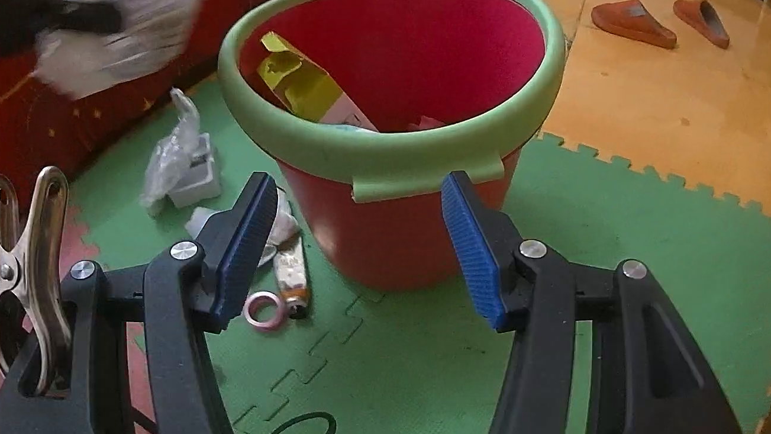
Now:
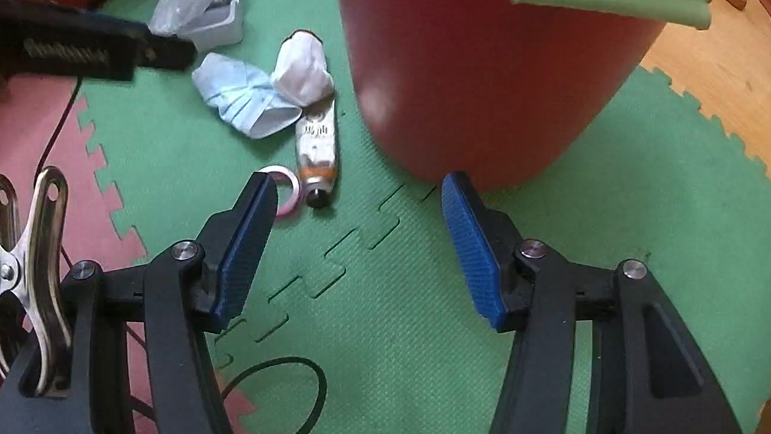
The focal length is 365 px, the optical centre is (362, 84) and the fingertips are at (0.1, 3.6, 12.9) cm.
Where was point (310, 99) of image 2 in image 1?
[281, 239]
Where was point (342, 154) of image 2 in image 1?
[311, 278]
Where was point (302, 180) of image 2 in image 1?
[283, 300]
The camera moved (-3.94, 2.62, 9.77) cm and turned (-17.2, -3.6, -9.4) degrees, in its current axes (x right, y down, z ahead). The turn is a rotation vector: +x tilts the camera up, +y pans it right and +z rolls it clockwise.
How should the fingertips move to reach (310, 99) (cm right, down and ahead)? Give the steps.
Match in image 1: (281, 239)
Lens distortion: too large to triangulate
Depth by eye ≈ 33.3 cm
Right of the camera = (x - centre x) * depth / focal length = (310 - 362) * 33.3 / 365 = -4.7 cm
Down from the camera = (y - centre y) * depth / focal length = (99 - 84) * 33.3 / 365 = 1.4 cm
From the fingertips = (right, down, depth) - fingertips = (-4.7, 1.4, 33.3) - (0.1, 3.6, 12.9) = (-4.8, -2.2, 20.4) cm
Between the fingers? no
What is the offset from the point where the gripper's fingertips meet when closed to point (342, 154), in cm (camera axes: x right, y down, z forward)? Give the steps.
Match in image 1: (311, 278)
Lens distortion: too large to triangulate
Depth by eye ≈ 32.1 cm
Right of the camera = (x - centre x) * depth / focal length = (342 - 362) * 32.1 / 365 = -1.8 cm
Down from the camera = (y - centre y) * depth / focal length = (154 - 84) * 32.1 / 365 = 6.2 cm
From the fingertips = (right, down, depth) - fingertips = (-1.8, 6.2, 32.1) - (0.1, 3.6, 12.9) = (-1.9, 2.6, 19.2) cm
Between the fingers? no
